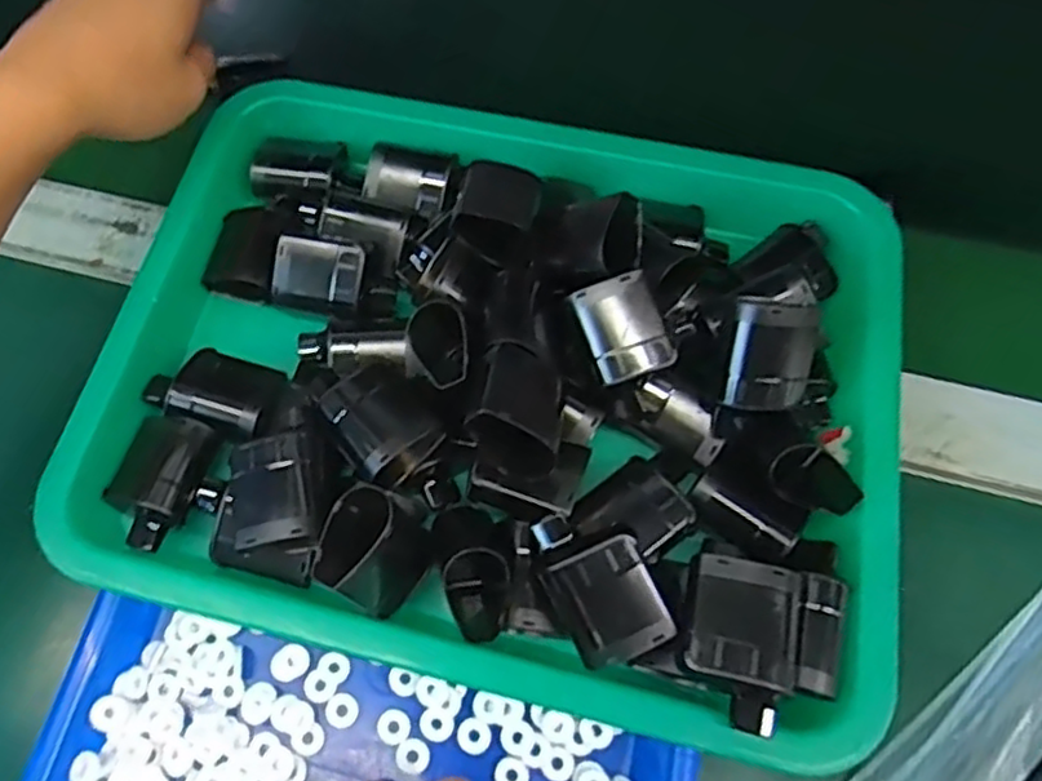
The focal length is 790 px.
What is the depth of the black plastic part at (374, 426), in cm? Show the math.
Edge pixels: (354, 371), (418, 472)
True size: about 4.8 cm
Size in pixels = sqrt((418 - 354)^2 + (472 - 371)^2) = 120 px
Distance = focal length * true size / size in pixels = 790 * 4.8 / 120 = 31.6 cm
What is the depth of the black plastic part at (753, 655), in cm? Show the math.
Edge pixels: (764, 563), (764, 738)
True size: about 6.1 cm
Size in pixels = 738 - 563 = 175 px
Distance = focal length * true size / size in pixels = 790 * 6.1 / 175 = 27.5 cm
